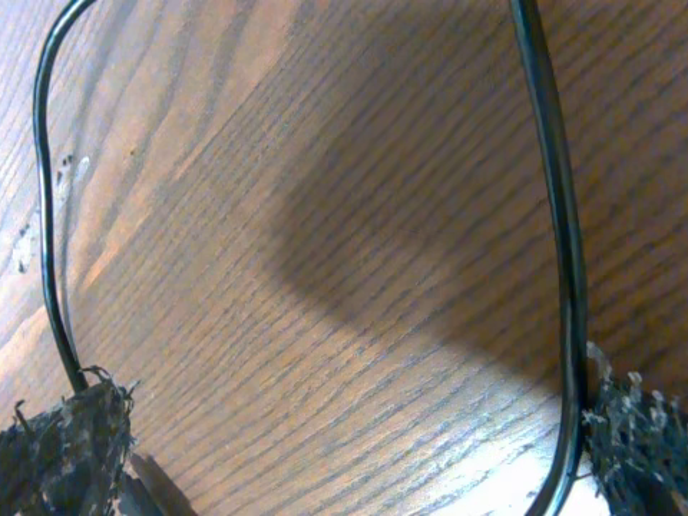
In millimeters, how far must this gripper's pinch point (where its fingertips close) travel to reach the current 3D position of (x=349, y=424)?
37

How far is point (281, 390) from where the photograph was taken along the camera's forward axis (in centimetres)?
14.3

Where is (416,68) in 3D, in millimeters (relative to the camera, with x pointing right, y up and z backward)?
(18, 47, -115)

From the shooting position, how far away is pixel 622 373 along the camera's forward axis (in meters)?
0.094

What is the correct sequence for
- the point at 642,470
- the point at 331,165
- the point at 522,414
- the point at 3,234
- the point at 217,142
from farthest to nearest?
the point at 3,234 > the point at 217,142 > the point at 331,165 > the point at 522,414 > the point at 642,470

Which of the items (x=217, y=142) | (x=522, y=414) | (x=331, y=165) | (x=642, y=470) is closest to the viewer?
(x=642, y=470)

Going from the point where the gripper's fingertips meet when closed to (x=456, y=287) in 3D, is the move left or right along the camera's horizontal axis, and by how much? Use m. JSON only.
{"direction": "right", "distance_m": 0.027}

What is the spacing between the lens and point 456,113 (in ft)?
0.360

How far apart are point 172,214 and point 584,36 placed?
134 mm

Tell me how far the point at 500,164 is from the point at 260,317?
0.084 meters

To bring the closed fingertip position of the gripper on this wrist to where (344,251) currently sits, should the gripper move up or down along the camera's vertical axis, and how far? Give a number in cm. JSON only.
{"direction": "up", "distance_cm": 3.6}

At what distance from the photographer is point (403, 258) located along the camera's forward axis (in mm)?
119

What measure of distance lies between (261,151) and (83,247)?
104 mm

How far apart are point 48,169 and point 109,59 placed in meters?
0.062

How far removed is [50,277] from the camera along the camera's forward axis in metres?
0.209

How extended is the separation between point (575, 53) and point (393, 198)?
0.167ft

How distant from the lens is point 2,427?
245 millimetres

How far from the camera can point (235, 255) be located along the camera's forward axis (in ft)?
0.492

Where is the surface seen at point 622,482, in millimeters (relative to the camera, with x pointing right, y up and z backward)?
(51, -41, -84)

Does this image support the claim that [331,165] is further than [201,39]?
No

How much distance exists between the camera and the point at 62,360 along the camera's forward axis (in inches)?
8.18

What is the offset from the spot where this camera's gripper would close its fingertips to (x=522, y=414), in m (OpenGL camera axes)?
(0.040, -0.001, -0.010)

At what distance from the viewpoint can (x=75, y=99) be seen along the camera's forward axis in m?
0.195

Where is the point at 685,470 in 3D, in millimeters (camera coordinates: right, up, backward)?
(51, -32, -69)

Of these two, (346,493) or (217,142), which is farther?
(217,142)
